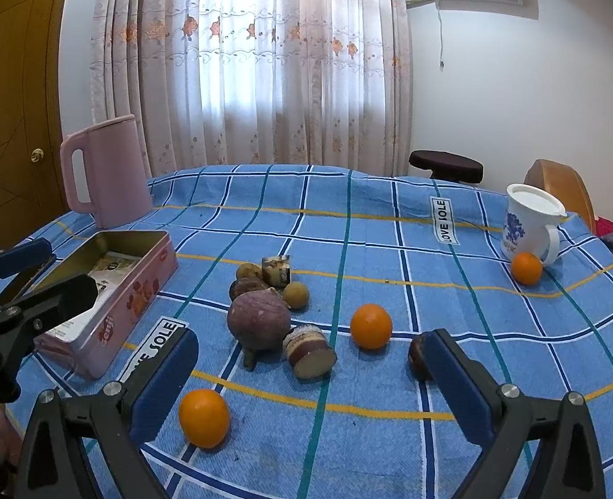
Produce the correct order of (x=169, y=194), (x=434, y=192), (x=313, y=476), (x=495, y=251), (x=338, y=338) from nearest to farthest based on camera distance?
(x=313, y=476) < (x=338, y=338) < (x=495, y=251) < (x=434, y=192) < (x=169, y=194)

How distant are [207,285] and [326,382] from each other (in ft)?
0.58

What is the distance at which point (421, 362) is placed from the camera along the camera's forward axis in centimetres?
17.9

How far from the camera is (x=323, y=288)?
29.1cm

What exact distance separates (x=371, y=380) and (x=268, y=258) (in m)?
0.16

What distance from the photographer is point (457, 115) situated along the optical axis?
1.96 m

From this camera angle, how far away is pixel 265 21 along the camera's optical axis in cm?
105.3

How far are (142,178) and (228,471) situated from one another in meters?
0.55

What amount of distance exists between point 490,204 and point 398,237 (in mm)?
192

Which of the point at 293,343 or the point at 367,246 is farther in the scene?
the point at 367,246

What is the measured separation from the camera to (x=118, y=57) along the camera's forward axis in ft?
2.21

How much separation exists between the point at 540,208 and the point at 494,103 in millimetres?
2251

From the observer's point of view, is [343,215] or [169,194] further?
[169,194]

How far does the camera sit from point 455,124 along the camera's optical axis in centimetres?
201.0

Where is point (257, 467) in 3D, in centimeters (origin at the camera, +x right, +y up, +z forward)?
(-3.1, -13.5, 12.8)

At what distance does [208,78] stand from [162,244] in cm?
110.0

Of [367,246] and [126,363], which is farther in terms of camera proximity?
[367,246]

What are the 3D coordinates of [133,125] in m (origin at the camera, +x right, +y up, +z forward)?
(-0.348, 0.249, 0.430)

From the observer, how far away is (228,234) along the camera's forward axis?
40.5 cm

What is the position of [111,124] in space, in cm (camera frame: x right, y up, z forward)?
(-36.7, 23.5, 38.0)

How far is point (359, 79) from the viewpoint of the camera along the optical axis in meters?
1.69

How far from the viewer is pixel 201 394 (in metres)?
0.15

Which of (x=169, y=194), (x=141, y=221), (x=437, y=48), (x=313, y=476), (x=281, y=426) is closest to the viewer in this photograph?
(x=313, y=476)
